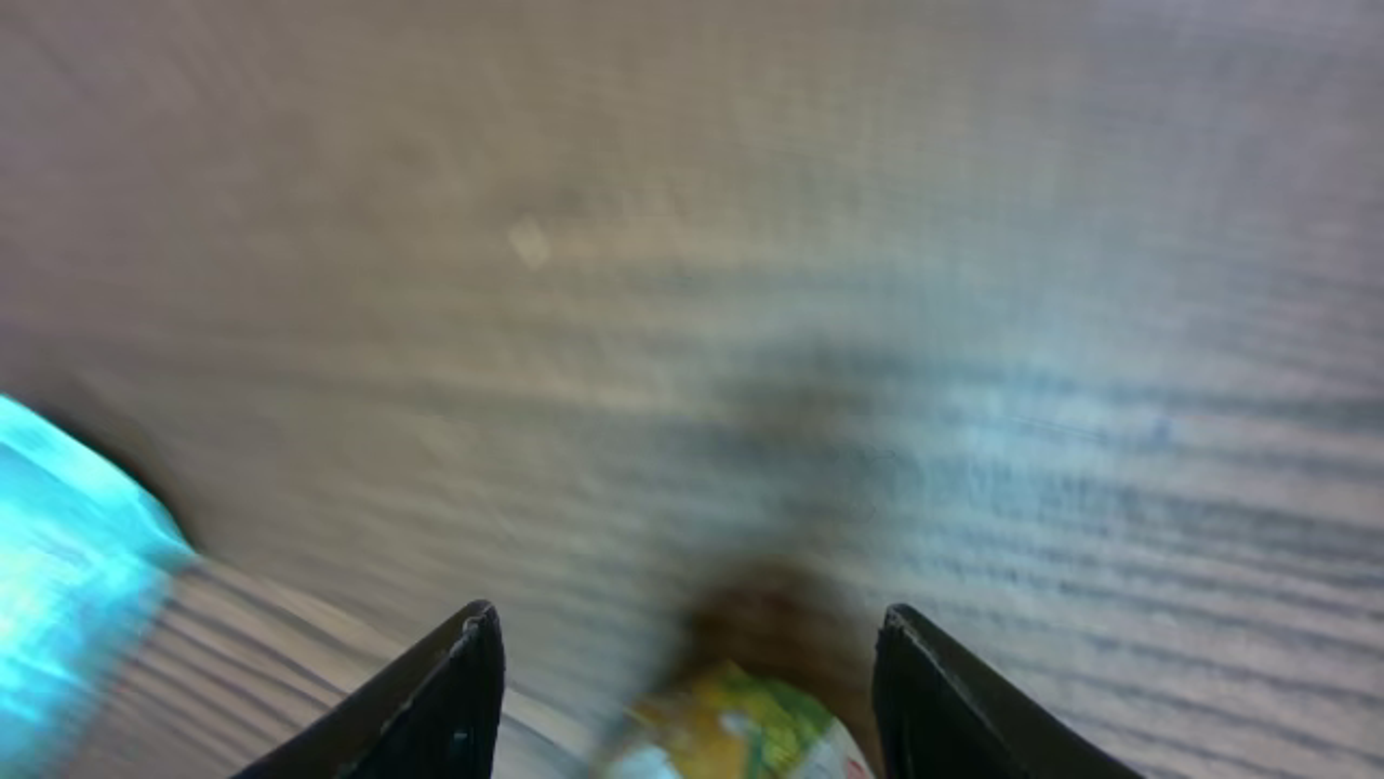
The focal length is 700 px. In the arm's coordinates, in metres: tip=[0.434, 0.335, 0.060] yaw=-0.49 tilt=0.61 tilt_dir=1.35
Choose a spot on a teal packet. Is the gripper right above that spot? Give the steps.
Teal packet: at (94, 548)
Spot straight below the gripper: (737, 584)
Gap right in the image ≈ -0.154 m
Gap up in the image ≈ 0.005 m
Image right, in the arm's axes = (cos(yaw), sin(yaw)) = (cos(-0.49), sin(-0.49)) = (0.882, -0.471)
Image up, in the arm's axes = (-sin(yaw), cos(yaw)) = (0.471, 0.882)
Move = gap right * image right + gap up * image up = -0.154 * (0.882, -0.471) + 0.005 * (0.471, 0.882) = (-0.133, 0.077) m
New position = tip + move = (0.434, 0.335) + (-0.133, 0.077) = (0.301, 0.412) m
Length of the move = sqrt((-0.133)^2 + 0.077^2) = 0.154 m
Lined up (within 0.02 m)? 0.154 >= 0.02, so no
